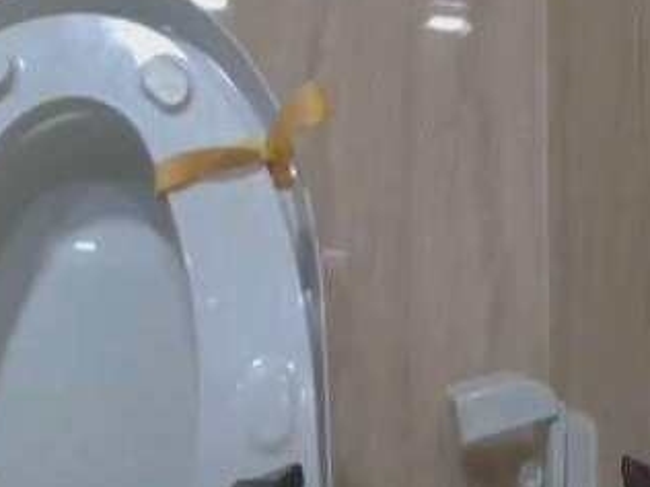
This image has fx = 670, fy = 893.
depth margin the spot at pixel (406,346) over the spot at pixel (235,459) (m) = 0.343
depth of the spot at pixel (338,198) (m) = 0.821
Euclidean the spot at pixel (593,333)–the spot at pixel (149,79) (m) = 0.521
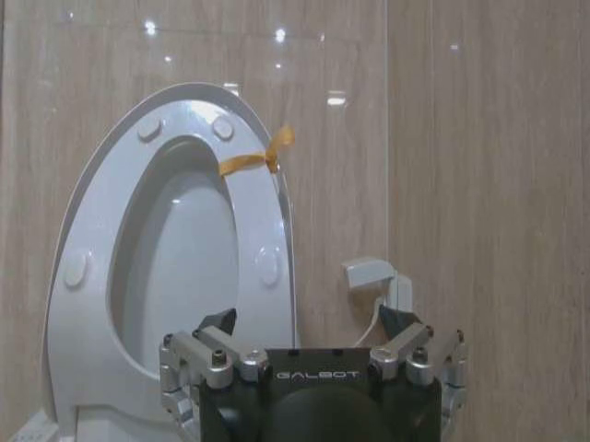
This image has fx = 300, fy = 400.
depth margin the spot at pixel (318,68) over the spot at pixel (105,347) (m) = 0.422
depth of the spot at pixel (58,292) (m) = 0.429
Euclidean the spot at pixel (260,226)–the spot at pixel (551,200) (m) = 0.393
